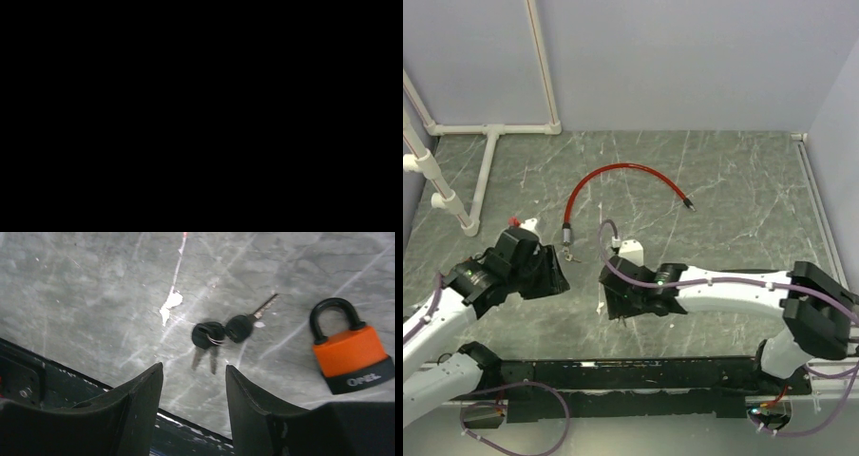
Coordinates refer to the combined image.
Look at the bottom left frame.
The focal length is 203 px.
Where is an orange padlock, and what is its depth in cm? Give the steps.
Pixel: (350, 354)
Edges: (325, 299), (366, 387)
Span in the image = √((366 - 325)² + (387 - 299)²) = 97 px
True span ≈ 7.2 cm
Depth = focal length × true span / span in the image = 203 × 7.2 / 97 = 15.1 cm
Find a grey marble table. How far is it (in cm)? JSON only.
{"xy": [93, 288], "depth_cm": 20.4}
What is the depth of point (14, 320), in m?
0.246
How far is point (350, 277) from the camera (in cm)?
14.9
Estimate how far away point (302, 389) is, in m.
0.187
